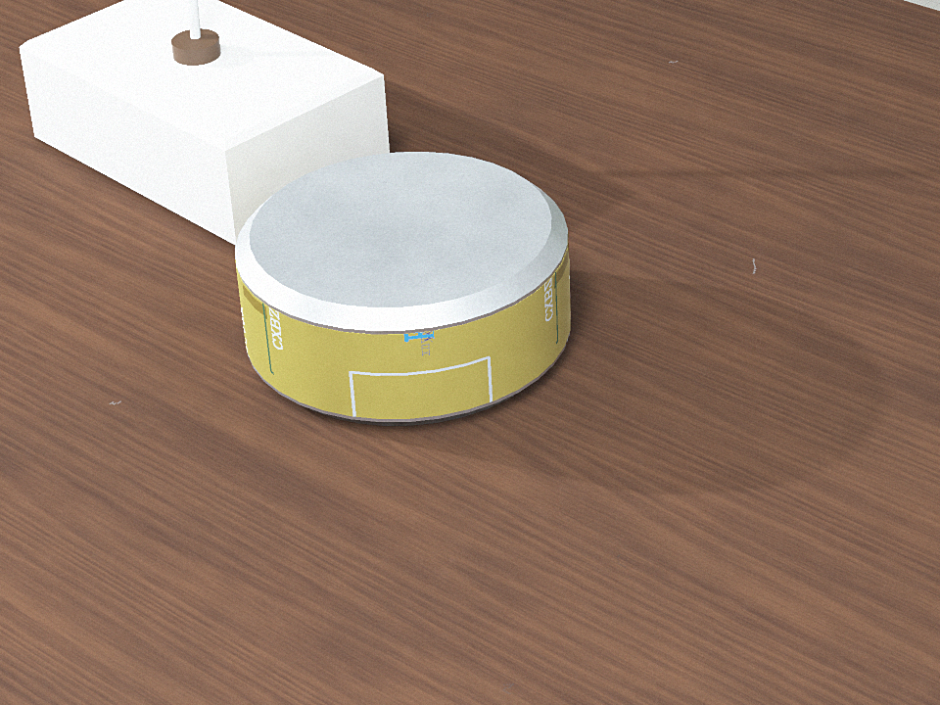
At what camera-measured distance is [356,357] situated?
0.567 meters

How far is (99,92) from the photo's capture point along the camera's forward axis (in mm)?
673

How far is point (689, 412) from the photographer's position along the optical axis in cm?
58.0

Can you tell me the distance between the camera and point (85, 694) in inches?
19.88

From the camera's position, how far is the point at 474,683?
50.2 centimetres

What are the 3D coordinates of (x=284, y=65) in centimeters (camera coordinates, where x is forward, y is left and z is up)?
(67.4, 5.3, 8.3)

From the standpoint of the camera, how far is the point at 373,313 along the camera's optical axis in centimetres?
56.2

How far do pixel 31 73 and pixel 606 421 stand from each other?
226mm

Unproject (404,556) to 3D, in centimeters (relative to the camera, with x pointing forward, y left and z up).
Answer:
(53.9, 1.5, -4.7)

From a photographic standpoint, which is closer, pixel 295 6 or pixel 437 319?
pixel 437 319

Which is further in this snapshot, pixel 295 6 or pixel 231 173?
pixel 295 6

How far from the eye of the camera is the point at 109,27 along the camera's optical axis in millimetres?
700

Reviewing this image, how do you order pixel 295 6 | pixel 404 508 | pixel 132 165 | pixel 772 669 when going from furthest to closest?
pixel 295 6
pixel 132 165
pixel 404 508
pixel 772 669

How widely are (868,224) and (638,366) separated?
3.70 inches

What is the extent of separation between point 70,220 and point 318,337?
136 millimetres

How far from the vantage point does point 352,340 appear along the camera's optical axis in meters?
0.564

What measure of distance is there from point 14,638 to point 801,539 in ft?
0.589
